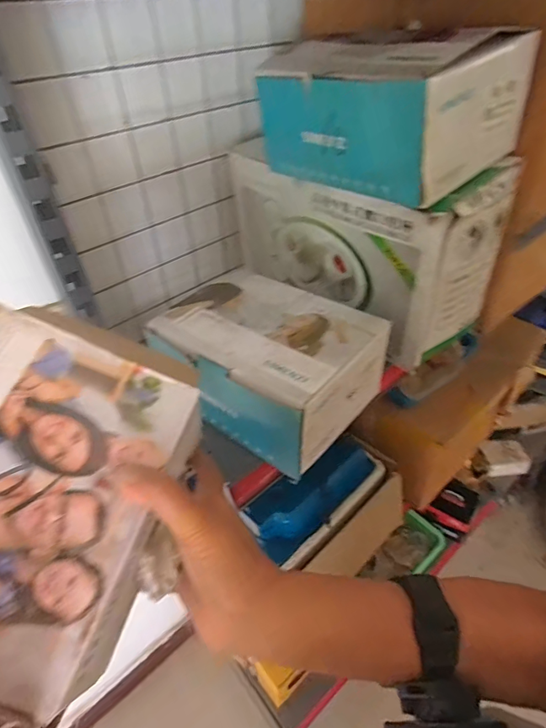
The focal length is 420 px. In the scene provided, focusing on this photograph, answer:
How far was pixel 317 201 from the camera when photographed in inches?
18.88

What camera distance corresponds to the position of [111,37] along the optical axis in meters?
0.424

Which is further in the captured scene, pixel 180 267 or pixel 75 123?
pixel 180 267

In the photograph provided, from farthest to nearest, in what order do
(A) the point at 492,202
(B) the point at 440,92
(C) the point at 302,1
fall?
(C) the point at 302,1
(A) the point at 492,202
(B) the point at 440,92

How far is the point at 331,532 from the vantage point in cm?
68.6

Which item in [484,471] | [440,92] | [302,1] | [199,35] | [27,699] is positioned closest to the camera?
[27,699]

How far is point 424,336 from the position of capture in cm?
46.8

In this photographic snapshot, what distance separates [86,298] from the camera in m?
0.493

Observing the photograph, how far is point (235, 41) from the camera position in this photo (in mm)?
511

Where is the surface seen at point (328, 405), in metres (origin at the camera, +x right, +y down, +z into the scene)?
(0.050, 0.037, 0.376)

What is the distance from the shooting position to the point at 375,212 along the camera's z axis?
16.96 inches

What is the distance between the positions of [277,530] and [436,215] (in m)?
0.507

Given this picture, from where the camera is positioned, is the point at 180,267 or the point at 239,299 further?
the point at 180,267

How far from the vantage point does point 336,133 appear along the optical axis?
0.380m

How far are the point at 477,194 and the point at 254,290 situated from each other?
23.8 centimetres

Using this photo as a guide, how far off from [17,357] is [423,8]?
535mm

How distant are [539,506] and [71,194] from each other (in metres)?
1.791

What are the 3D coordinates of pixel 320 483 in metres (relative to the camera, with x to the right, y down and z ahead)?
(0.078, 0.196, 0.692)

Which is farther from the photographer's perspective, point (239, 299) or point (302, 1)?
point (302, 1)

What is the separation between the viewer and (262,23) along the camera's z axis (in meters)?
0.522

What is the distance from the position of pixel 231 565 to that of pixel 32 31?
1.514ft

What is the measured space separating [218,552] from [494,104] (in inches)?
16.51

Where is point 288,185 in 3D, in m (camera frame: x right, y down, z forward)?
(0.018, -0.211, 0.501)
